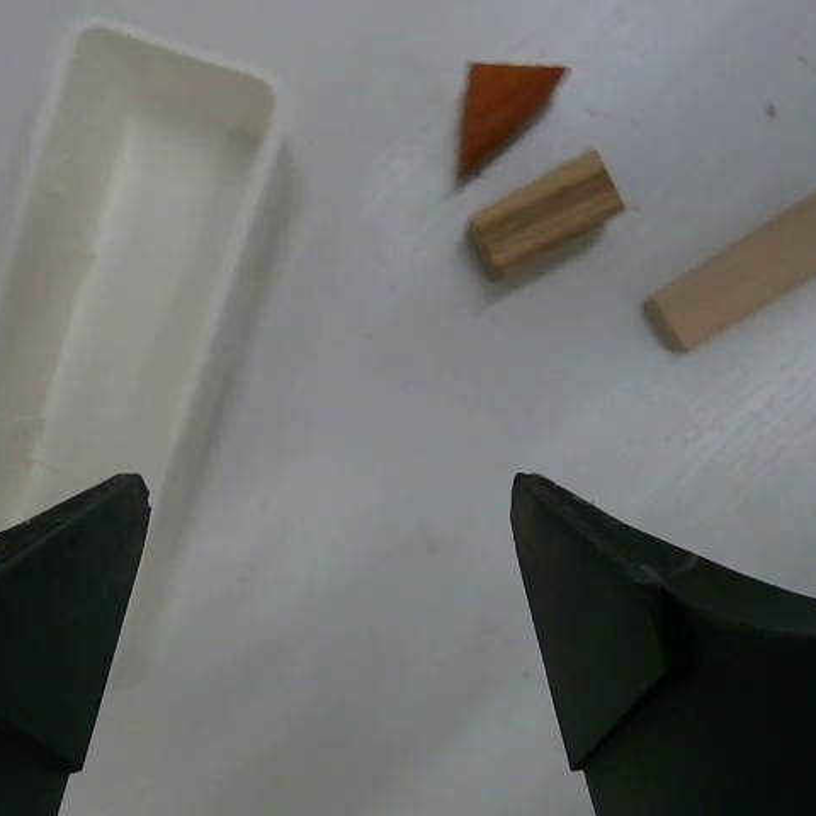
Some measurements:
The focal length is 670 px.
In the gripper's forward direction, the gap from the tips to the triangle measures 19.8 centimetres.
The distance from the fingertips to the long white plastic tray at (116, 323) is 22.1 centimetres.
The horizontal offset in the image from the tool tip to the triangle is 7.2 centimetres right.
